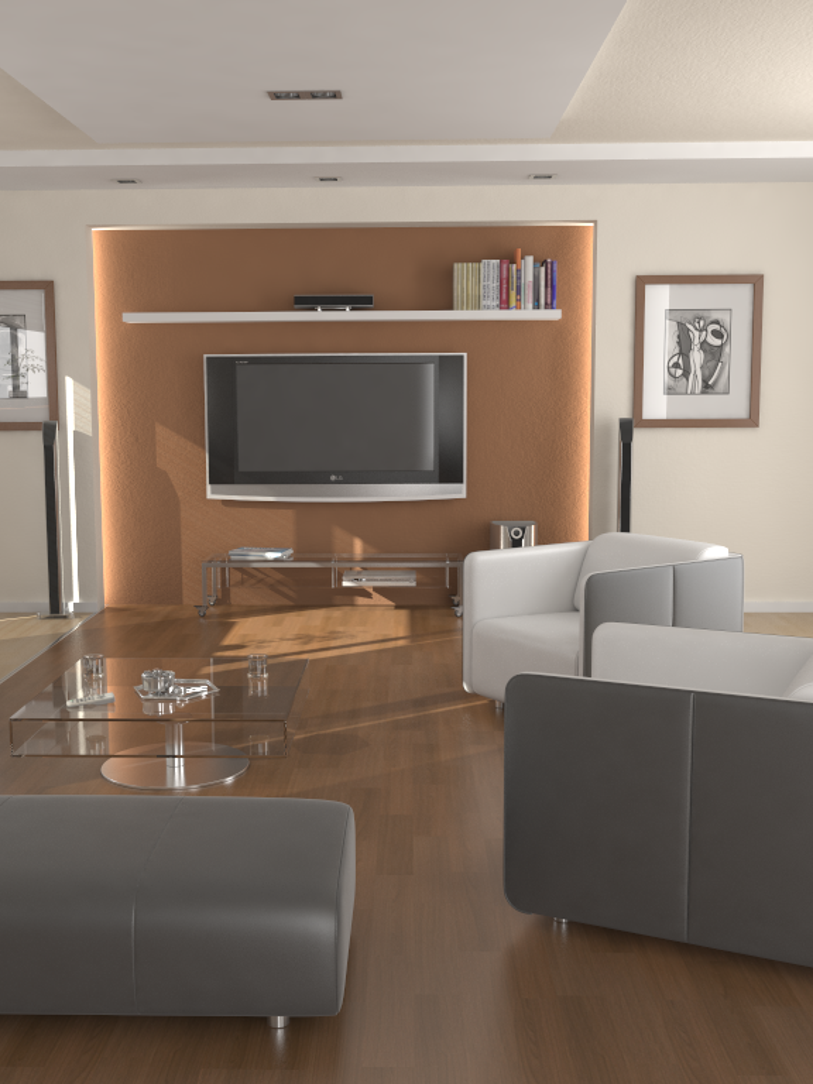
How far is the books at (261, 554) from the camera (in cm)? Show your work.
Edge pixels: (228, 553), (293, 554)
Real size ≈ 39.3 cm
Apparent size = sqrt((293 - 228)^2 + (554 - 553)^2) = 65 px
Focal length ≈ 1250 px
Depth = focal length * real size / apparent size = 1250 * 39.3 / 65 = 755.8 cm
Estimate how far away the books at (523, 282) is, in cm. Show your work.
Edge pixels: (521, 259), (520, 310)
Real size ≈ 30.2 cm
Apparent size = sqrt((521 - 520)^2 + (310 - 259)^2) = 51 px
Depth = focal length * real size / apparent size = 1250 * 30.2 / 51 = 740.2 cm
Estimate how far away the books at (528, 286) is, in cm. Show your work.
Edge pixels: (528, 255), (528, 310)
Real size ≈ 32.9 cm
Apparent size = 310 - 255 = 55 px
Depth = focal length * real size / apparent size = 1250 * 32.9 / 55 = 747.7 cm
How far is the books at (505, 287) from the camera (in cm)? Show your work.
Edge pixels: (505, 259), (504, 309)
Real size ≈ 30.2 cm
Apparent size = sqrt((505 - 504)^2 + (309 - 259)^2) = 50 px
Depth = focal length * real size / apparent size = 1250 * 30.2 / 50 = 755.0 cm
